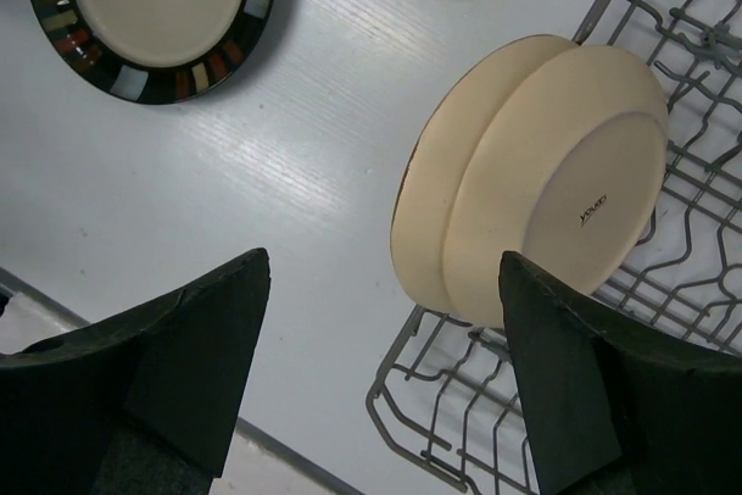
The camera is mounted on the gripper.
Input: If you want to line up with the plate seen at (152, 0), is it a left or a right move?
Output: left
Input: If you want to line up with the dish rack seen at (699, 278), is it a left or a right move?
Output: right
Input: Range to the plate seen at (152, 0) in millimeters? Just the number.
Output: 400
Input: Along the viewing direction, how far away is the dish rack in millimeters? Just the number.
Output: 379
